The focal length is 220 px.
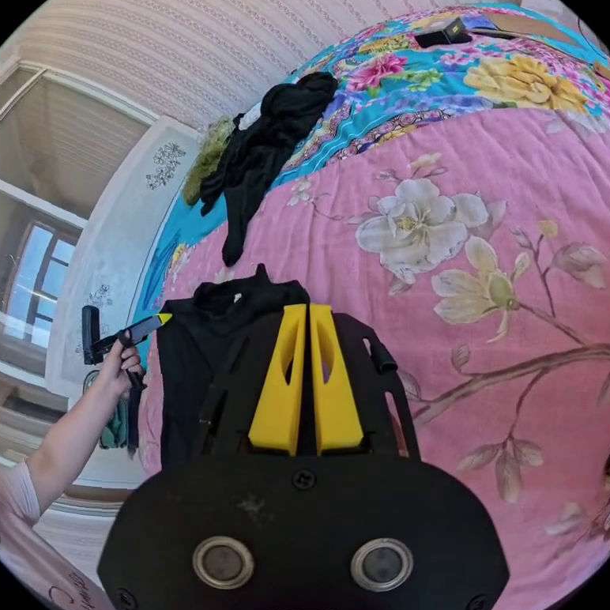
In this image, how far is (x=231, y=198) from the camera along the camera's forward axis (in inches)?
16.40

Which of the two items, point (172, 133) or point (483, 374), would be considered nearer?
point (483, 374)

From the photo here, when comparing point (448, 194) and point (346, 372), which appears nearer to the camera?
point (346, 372)

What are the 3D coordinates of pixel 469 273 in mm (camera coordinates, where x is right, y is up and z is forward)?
(126, 24, 141)

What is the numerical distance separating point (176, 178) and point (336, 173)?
132.8 centimetres

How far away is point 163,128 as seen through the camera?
3.371 feet

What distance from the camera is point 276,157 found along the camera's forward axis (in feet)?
1.348

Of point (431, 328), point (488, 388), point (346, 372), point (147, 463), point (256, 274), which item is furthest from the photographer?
point (147, 463)

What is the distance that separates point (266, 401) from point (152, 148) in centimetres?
168.1

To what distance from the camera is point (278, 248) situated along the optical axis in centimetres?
30.9

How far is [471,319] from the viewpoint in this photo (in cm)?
13.4

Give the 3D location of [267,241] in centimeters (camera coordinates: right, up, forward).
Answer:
(-5.9, 9.9, 33.4)

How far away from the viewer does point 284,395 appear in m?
0.071

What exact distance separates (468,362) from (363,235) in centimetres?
15.4

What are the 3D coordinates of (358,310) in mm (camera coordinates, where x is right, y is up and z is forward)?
(49, -5, 200)

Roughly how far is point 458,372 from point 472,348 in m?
0.019

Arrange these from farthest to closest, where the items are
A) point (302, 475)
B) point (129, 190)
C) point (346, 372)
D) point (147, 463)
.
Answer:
point (129, 190), point (147, 463), point (346, 372), point (302, 475)

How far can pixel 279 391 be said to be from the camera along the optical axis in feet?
0.236

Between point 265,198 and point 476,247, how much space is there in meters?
0.358

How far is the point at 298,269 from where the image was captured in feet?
0.884

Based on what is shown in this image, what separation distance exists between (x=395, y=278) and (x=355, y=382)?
0.134 metres

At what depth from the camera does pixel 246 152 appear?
1.501 feet

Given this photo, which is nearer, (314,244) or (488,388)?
(488,388)
